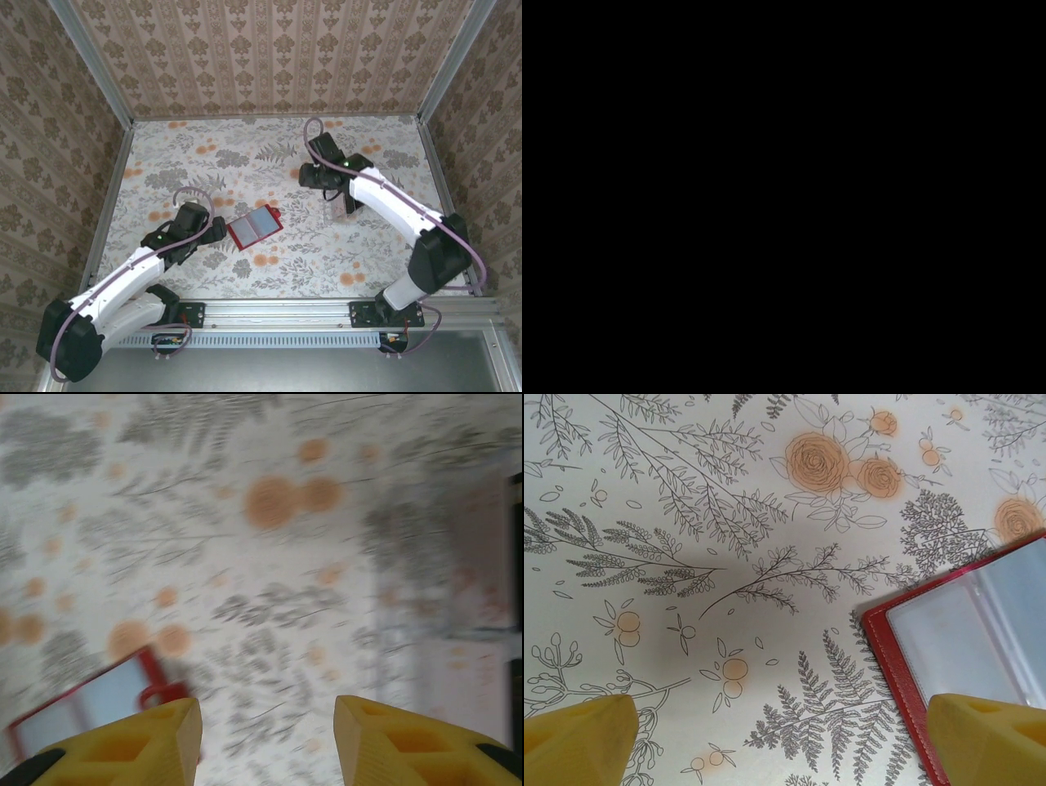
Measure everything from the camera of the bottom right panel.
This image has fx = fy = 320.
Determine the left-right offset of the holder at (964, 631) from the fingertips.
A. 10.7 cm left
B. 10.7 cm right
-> B
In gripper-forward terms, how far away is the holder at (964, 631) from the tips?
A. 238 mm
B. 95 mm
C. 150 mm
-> B
